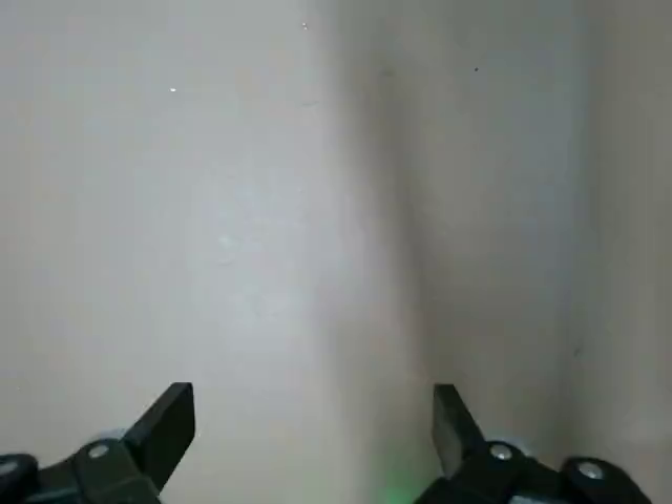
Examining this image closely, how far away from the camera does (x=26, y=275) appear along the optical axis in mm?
508

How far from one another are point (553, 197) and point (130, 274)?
52.9 cm

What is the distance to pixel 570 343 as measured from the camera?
0.55 meters

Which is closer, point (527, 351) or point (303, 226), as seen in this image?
point (303, 226)

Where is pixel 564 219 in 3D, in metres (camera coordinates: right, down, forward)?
(0.277, -0.046, 0.495)

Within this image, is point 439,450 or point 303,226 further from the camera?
point 303,226

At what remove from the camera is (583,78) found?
1.460 feet

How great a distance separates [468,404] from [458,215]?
276mm

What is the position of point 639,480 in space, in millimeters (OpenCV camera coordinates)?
(463, 341, 620)

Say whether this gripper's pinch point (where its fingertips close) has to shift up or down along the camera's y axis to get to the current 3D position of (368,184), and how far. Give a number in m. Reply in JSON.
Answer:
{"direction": "up", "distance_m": 0.137}

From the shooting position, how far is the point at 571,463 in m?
0.09

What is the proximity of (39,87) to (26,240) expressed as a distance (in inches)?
7.17

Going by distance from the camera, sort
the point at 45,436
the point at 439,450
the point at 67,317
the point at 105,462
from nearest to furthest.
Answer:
the point at 105,462, the point at 439,450, the point at 67,317, the point at 45,436

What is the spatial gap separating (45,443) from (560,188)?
0.79 m

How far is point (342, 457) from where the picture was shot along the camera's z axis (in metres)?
0.60

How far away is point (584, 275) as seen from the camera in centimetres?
51.8

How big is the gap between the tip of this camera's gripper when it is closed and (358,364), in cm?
41.1

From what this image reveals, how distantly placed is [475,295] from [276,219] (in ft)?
0.88

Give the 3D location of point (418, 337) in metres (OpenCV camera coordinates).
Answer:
(0.107, 0.106, 0.542)

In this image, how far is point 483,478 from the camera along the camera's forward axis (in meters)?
0.09

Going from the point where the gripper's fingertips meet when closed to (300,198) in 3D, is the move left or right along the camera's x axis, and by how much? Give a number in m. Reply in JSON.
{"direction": "left", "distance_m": 0.036}

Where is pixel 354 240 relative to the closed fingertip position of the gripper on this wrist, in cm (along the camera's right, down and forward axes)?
(2.8, -7.1, 34.4)

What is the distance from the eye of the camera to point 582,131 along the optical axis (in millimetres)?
463

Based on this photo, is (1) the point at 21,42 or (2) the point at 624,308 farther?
(2) the point at 624,308

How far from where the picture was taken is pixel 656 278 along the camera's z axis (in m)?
0.52

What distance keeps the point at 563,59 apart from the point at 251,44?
1.107ft

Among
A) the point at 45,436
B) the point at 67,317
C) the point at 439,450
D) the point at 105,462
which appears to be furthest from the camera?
the point at 45,436
